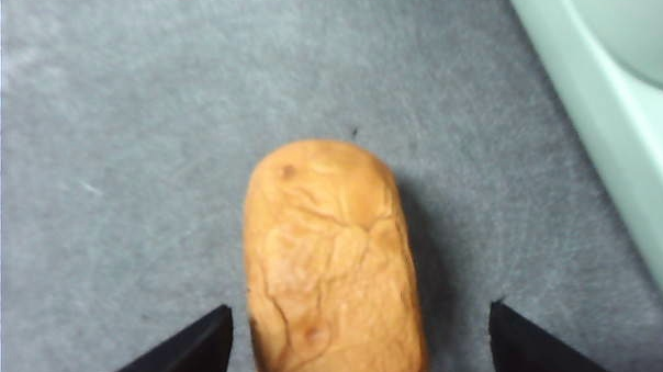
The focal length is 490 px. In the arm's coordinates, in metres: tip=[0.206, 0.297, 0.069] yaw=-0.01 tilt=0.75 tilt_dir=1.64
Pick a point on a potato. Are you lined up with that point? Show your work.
Potato: pixel (335, 302)
Spot straight below the gripper: (363, 320)
Gap right in the picture ≈ -0.006 m
Gap up in the picture ≈ 0.004 m
Picture right, in the arm's axes = (cos(yaw), sin(yaw)) = (cos(-0.01), sin(-0.01)) = (1.000, -0.010)
Picture up, in the arm's axes = (-sin(yaw), cos(yaw)) = (0.010, 1.000)
Move = gap right × picture right + gap up × picture up = -0.006 × (1.000, -0.010) + 0.004 × (0.010, 1.000) = (-0.006, 0.004) m
New position = tip + move = (0.206, 0.297) + (-0.006, 0.004) = (0.200, 0.301) m
Distance to move = √((-0.006)² + 0.004²) = 0.007 m
Lined up (within 0.02 m)? 0.007 < 0.02, so yes
